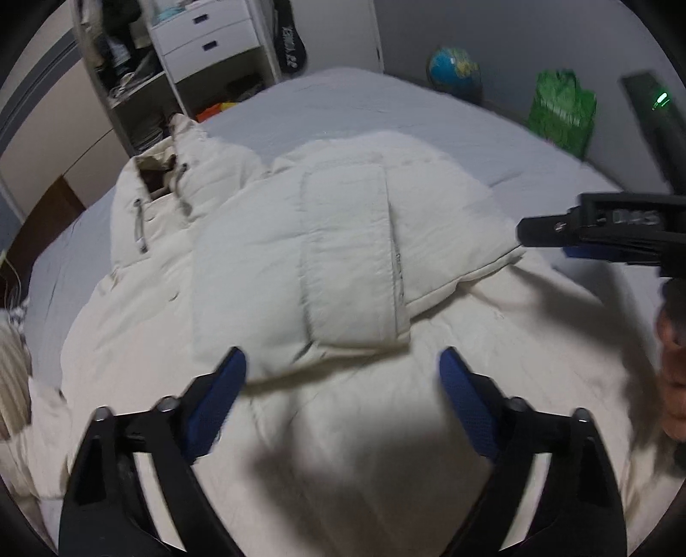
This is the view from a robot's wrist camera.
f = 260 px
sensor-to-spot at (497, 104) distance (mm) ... 1115
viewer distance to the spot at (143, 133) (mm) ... 1118
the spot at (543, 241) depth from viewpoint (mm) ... 122
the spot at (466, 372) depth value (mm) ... 89
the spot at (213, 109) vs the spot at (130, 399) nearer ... spot at (130, 399)
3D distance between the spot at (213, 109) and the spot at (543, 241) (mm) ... 1740
